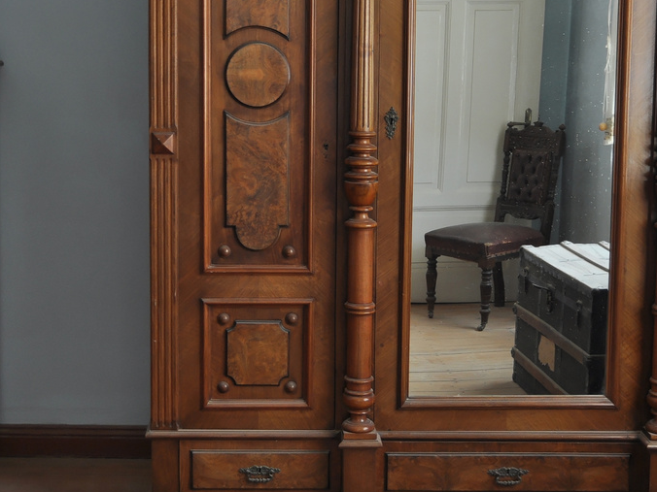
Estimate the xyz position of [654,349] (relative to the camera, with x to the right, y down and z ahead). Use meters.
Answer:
(0.89, 0.28, 2.85)

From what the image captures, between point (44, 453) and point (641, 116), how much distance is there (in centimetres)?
223

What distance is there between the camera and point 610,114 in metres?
2.76

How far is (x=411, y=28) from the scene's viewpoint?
8.73 feet

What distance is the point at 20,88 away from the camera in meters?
3.25

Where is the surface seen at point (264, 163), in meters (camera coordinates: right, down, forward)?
(-0.18, -0.23, 2.74)

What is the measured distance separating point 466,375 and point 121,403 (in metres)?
1.27

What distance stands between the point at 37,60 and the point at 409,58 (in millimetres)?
1323

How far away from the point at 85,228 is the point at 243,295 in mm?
810

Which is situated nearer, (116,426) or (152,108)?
(152,108)

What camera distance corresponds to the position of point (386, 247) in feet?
9.14

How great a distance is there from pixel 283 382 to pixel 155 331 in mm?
395

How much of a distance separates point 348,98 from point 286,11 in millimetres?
294

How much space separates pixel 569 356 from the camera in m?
2.86

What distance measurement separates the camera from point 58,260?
11.0ft

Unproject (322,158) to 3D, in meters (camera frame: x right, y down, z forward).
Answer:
(-0.02, -0.24, 2.75)

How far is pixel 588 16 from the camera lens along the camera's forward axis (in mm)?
2689

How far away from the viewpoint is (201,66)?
8.79 ft

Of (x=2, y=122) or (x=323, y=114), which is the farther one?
(x=2, y=122)

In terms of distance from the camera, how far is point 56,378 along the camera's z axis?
3.42 metres

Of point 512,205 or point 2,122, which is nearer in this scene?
point 512,205
